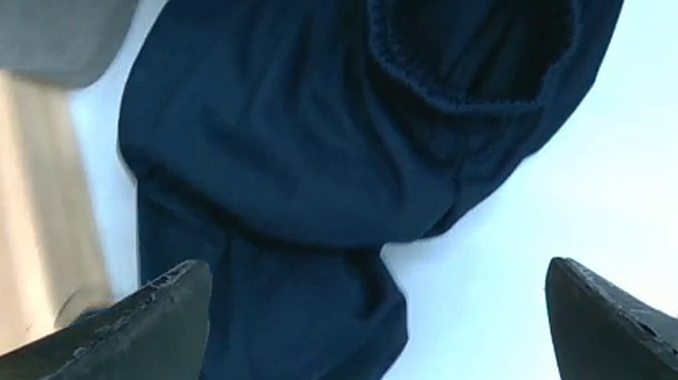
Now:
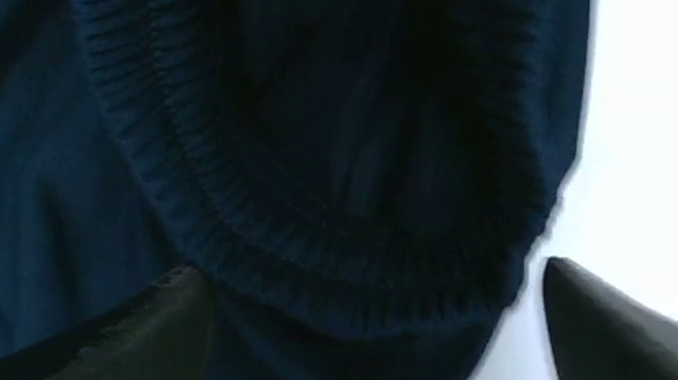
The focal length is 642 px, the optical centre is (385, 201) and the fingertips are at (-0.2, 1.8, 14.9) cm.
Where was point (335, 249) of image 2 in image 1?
[443, 90]
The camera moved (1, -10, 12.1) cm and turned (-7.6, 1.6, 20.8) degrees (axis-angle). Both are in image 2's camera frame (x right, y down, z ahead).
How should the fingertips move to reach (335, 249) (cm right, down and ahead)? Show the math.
Match in image 1: (443, 90)
Lens distortion: small
With the camera's turn undone = (443, 90) rotated by (7.6, -1.6, -20.8) degrees = (367, -9)
Disparity in y = -9 - 249 = -258 px
Pixels from centre = -9 - 201 = -210 px
Depth = (focal length * move down - pixels from centre * move ahead) / disparity = (642 * (-10) - (-210) * 12.1) / (-258) = (-6420 - (-2541)) / (-258) = -3879 / (-258) = 15.0 cm
Right of the camera = (x - centre x) * depth / focal length = (335 - 385) * 15.0 / 642 = -1.2 cm
Down from the camera = (y - centre y) * depth / focal length = (249 - 201) * 15.0 / 642 = 1.1 cm
From the fingertips = (right, down, depth) - fingertips = (-1.2, 1.1, 15.0) - (-0.2, 1.8, 14.9) = (-1.0, -0.7, 0.1) cm
Is that point where the fingertips would close? maybe
